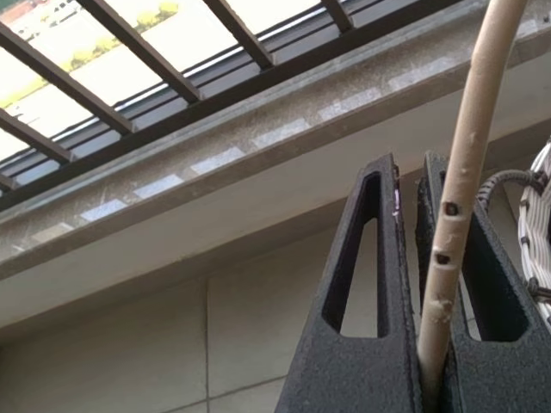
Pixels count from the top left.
Not the pixel distance, the real one: how far is the spot at (239,216) from the spot at (226,31)?
Answer: 31.9cm
At what distance from the camera does the spot at (226,31) appear?
Answer: 83.3cm
How much more depth does the spot at (18,409) have than the spot at (354,80)?
Answer: 47.7cm
For this image, determine the depth of the spot at (277,227).
Answer: 104.0cm
How far off is the spot at (239,216) from whoever took this picture?
Answer: 99.7cm
Now find how far the spot at (277,227) is from the spot at (126,320).
Answer: 41.0cm
Between the spot at (519,114) and the spot at (354,80), how far is it?
Answer: 26.3cm
Camera distance of the spot at (519,114)?
Answer: 81.3cm
